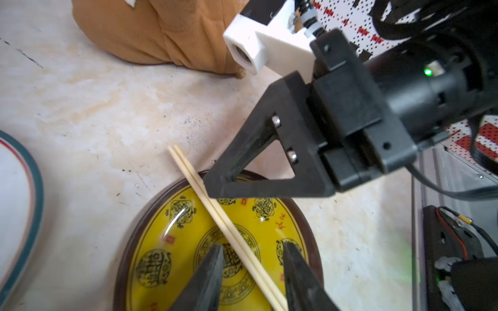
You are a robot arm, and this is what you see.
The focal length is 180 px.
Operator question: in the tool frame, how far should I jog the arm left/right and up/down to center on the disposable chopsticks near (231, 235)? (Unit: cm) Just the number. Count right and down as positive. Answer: (-1.6, 2.8)
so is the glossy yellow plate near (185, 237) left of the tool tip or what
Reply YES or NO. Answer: YES
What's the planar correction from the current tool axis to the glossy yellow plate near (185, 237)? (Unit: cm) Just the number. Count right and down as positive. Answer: (-5.4, 3.4)
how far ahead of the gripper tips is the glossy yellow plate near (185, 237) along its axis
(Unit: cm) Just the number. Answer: 3.7
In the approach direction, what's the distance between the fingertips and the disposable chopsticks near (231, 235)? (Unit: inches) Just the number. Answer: 1.3
